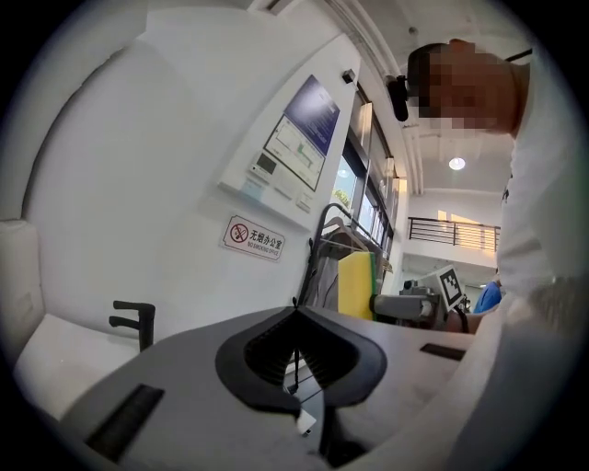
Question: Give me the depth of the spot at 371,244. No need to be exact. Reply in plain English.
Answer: I'd estimate 74 centimetres.

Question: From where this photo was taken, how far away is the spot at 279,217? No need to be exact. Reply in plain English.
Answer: About 56 centimetres from the camera.

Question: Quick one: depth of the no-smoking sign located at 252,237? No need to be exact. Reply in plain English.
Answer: 50 centimetres, roughly.

